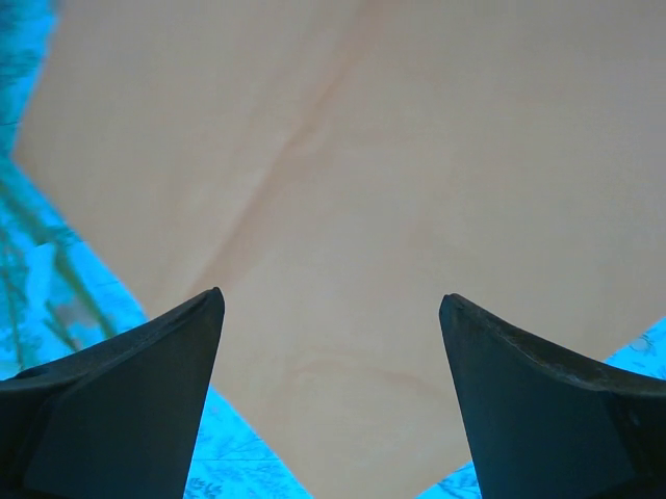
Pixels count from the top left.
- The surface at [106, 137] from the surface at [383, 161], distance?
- about 290 millimeters
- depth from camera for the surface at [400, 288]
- about 319 millimeters
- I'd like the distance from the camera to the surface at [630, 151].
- about 245 millimeters
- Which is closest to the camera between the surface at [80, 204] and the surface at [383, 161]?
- the surface at [383, 161]
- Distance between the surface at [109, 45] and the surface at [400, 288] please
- about 354 millimeters
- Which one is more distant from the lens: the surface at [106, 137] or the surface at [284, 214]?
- the surface at [106, 137]
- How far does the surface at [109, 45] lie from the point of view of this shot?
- about 385 millimeters
